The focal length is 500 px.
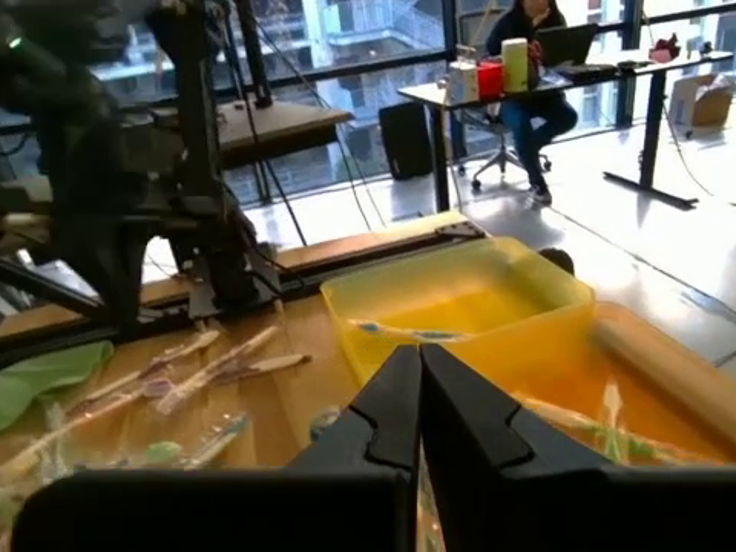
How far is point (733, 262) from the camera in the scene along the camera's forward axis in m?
2.23

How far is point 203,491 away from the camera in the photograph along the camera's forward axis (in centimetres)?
3.5

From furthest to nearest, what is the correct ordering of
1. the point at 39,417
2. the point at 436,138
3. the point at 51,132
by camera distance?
the point at 436,138 > the point at 39,417 > the point at 51,132

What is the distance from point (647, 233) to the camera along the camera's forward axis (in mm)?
2615

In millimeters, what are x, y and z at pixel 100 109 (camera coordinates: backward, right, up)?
(-387, -208, 129)

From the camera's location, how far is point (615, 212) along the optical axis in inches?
114.67

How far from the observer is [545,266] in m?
0.58

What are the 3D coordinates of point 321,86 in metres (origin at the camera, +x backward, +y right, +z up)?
(-3.663, -0.342, 1.398)

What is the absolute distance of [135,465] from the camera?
44.4 centimetres

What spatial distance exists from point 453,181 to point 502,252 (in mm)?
3160

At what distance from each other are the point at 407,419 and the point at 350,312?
21.26 inches

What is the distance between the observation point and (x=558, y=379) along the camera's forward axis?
48.0 cm

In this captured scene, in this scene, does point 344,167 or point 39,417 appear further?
point 344,167

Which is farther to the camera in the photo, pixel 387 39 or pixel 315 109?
pixel 387 39

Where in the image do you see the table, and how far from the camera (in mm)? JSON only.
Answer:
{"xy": [604, 74], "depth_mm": 2427}

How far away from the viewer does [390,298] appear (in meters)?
0.62

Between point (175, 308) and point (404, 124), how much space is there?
123.73 inches

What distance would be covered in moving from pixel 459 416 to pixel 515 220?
3.13 meters
